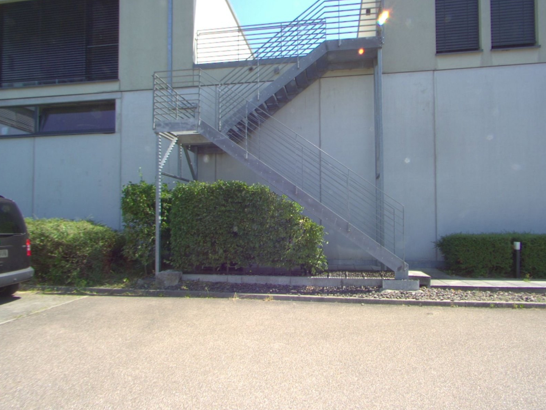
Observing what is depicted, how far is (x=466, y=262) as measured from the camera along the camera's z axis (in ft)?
23.1

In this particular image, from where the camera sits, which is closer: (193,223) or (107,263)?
(193,223)

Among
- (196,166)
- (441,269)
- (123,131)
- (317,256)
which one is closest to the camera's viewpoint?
(317,256)

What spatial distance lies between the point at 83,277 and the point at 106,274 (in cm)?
45

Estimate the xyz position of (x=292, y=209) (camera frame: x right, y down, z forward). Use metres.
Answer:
(0.38, 0.09, 6.59)

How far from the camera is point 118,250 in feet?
27.7

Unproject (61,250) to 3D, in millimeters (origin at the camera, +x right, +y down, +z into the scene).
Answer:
(-4567, 940, 7371)

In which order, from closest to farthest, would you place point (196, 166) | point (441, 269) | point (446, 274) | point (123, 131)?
1. point (446, 274)
2. point (441, 269)
3. point (196, 166)
4. point (123, 131)

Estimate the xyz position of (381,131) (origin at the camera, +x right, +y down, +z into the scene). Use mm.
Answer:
(2477, -1623, 7655)

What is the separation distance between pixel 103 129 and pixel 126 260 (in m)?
4.16

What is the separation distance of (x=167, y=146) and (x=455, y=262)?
789 cm

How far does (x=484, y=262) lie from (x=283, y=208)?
14.4ft

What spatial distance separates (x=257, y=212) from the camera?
671 cm

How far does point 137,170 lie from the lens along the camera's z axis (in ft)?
32.2

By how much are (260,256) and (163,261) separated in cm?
262

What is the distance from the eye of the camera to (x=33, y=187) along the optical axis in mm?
10414

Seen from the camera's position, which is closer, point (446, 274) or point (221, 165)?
point (446, 274)

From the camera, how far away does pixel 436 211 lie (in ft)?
27.3

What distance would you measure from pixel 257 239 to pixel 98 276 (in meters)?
3.42

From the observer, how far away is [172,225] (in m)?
7.05

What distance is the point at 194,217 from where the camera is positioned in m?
6.95

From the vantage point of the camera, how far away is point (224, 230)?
6821 millimetres
